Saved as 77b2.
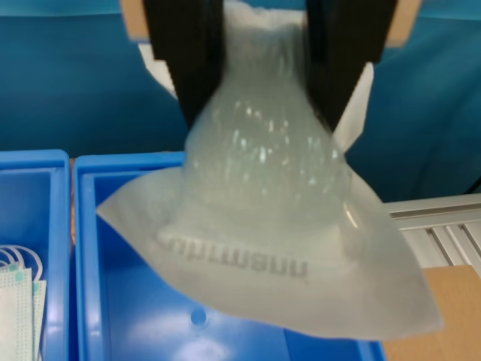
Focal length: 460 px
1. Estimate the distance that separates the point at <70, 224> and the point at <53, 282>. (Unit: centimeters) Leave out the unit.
3.2
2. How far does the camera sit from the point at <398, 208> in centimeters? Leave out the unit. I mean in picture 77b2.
50.0
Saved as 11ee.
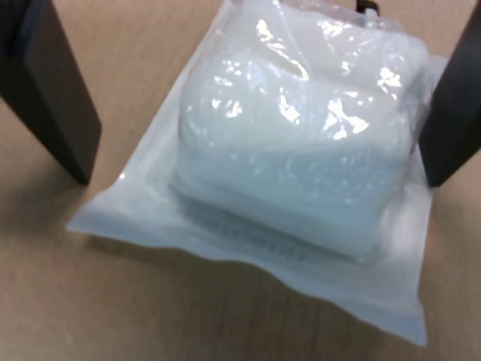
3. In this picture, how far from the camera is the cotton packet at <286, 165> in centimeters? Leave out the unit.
9.0
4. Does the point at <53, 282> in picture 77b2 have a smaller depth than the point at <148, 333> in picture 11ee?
nope
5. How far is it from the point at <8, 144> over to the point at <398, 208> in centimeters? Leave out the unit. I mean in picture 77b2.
39.8
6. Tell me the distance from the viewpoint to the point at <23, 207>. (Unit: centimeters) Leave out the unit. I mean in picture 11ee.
10.7
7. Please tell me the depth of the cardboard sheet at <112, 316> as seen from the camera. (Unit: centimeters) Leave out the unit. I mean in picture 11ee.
9.4
